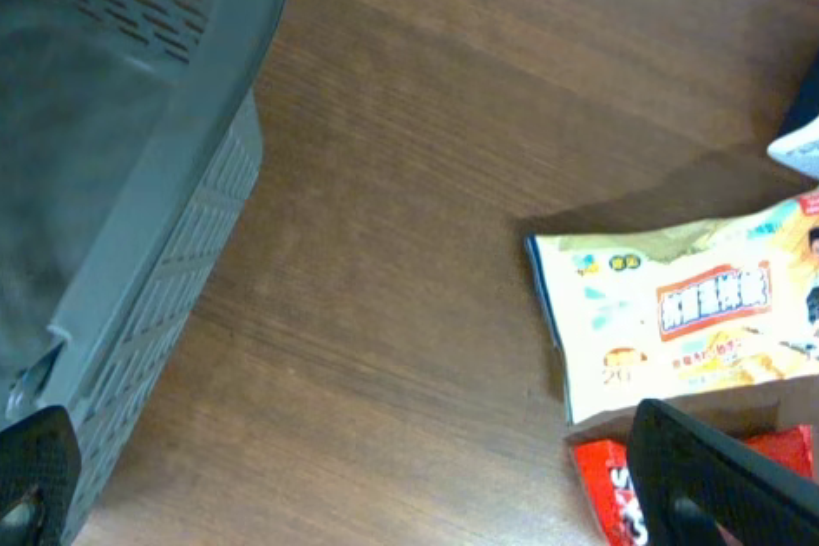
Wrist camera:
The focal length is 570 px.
Is the yellow snack packet located on the left relative to the gripper in this image? (yes/no) no
What is the projected distance from the fingertips to the grey basket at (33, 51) along the approach direction? (in inches) Reply in plain English. The remaining forward travel before the fingers are even with the grey basket is 13.7 inches.
Left or right: where is the grey basket relative to the jaws? Reply in plain English. Horizontally, the grey basket is offset from the gripper to the left.
remaining gripper advance to the yellow snack packet? (in inches) Reply in plain English. The forward distance from the fingertips along the tool axis to the yellow snack packet is 10.0 inches.
